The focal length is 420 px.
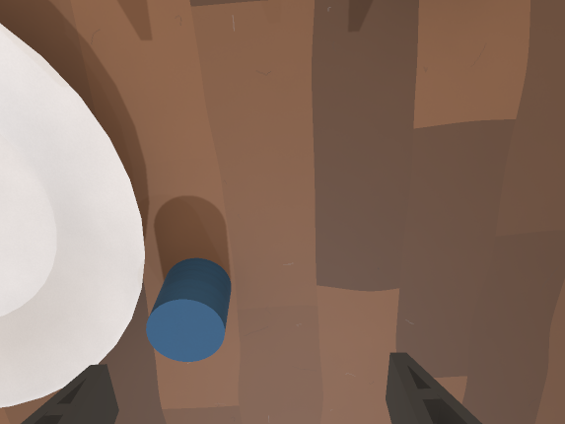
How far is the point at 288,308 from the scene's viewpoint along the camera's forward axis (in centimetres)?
22.3

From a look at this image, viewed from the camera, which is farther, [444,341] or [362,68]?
[444,341]

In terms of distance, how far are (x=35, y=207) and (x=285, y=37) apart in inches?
5.33

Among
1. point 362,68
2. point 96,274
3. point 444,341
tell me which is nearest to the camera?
point 362,68

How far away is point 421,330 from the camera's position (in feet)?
0.762

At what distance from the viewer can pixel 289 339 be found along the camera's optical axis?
0.232 m

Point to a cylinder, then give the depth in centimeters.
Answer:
(190, 311), 18.0 centimeters

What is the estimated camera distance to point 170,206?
0.198 m

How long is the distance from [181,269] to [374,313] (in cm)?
10.5

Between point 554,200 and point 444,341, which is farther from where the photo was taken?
point 444,341

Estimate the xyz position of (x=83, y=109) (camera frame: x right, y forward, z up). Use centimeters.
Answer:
(-7.7, 16.2, 3.9)

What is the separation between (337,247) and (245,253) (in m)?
0.047

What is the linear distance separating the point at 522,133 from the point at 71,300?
228mm

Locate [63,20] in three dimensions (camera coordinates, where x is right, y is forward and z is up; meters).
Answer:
(-0.086, 0.166, 0.076)

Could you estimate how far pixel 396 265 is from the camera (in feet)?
0.706

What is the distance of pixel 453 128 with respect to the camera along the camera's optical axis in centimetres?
18.8

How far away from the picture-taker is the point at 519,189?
0.201 meters

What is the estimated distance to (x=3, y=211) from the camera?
7.58 inches
